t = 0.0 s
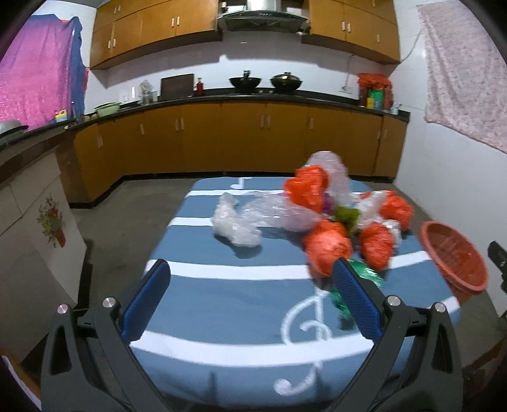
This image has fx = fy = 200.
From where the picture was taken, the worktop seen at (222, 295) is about 25 cm away.
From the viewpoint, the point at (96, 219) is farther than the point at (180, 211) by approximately 80 cm.
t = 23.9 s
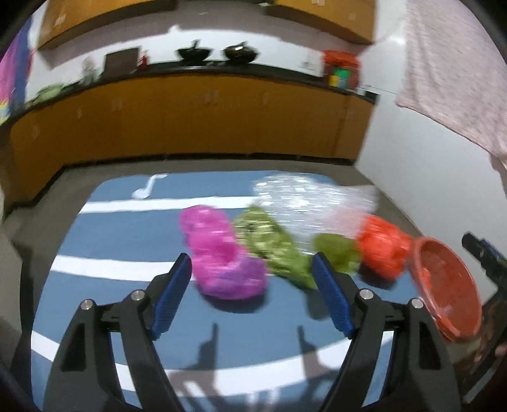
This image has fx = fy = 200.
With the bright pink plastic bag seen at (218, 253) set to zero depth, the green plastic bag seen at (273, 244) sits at 5 cm.
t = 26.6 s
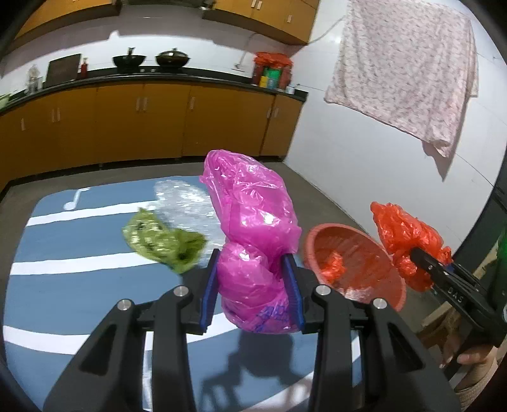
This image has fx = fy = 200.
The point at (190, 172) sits 152 cm from the camera.
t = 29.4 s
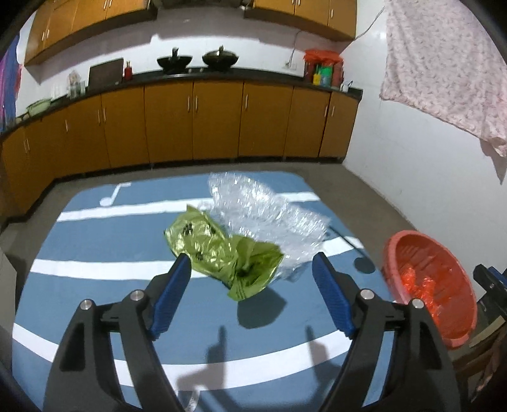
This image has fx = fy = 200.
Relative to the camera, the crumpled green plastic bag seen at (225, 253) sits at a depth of 21 cm.
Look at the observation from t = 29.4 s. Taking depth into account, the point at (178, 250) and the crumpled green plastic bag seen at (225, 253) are 6 cm apart.
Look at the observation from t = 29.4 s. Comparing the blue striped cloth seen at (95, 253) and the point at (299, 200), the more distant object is the point at (299, 200).
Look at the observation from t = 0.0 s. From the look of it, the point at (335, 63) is 163 cm from the camera.
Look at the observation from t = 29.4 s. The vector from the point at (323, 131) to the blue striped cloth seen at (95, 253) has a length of 186 cm.
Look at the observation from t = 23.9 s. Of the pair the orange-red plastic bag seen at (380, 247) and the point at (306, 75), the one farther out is the point at (306, 75).
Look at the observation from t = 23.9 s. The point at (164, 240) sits 24 cm from the camera.
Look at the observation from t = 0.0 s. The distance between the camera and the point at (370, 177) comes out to 187 cm.
